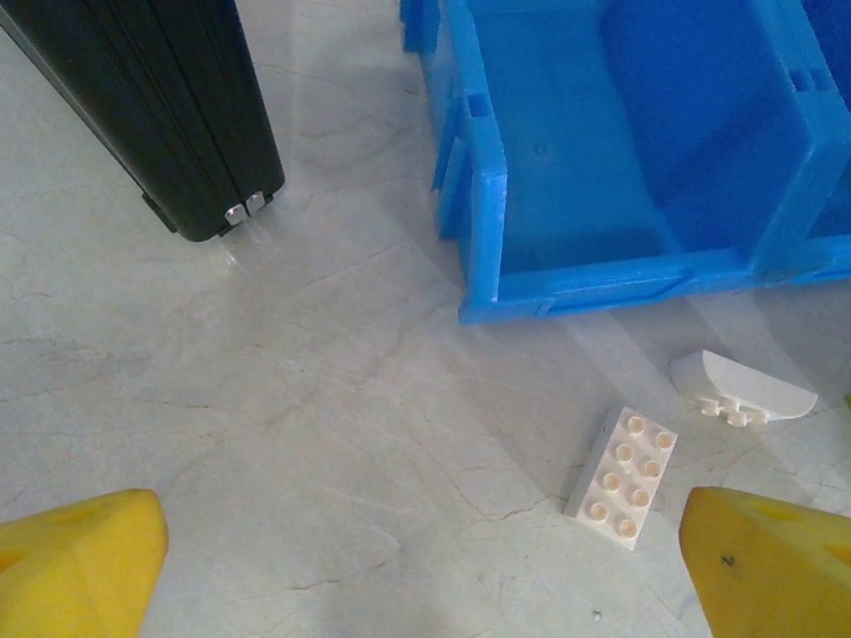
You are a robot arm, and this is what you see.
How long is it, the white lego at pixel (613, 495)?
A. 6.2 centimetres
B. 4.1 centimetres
A.
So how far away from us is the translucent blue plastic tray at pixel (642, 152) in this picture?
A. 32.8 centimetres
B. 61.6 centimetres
A.
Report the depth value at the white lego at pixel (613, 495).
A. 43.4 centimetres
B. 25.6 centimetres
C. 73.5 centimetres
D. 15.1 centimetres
B.
